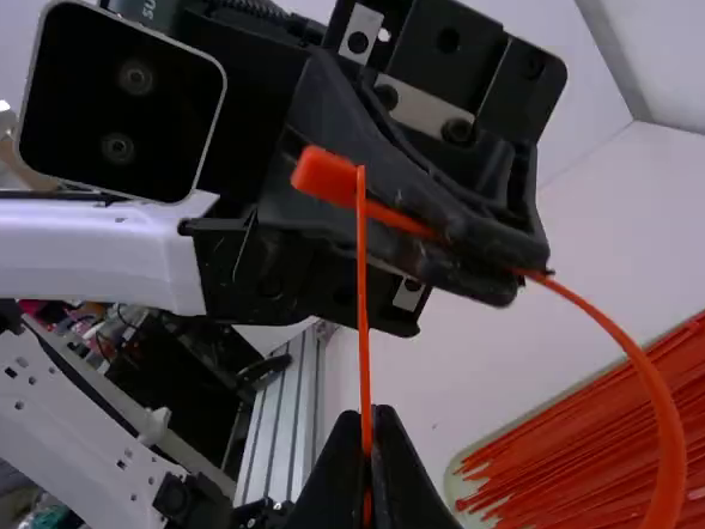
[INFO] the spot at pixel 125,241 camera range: 24 centimetres
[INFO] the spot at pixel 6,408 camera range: 32 centimetres
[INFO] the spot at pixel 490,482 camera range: 44 centimetres
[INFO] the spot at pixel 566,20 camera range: 69 centimetres
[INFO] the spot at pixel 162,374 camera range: 199 centimetres
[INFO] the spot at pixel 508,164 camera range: 11 centimetres
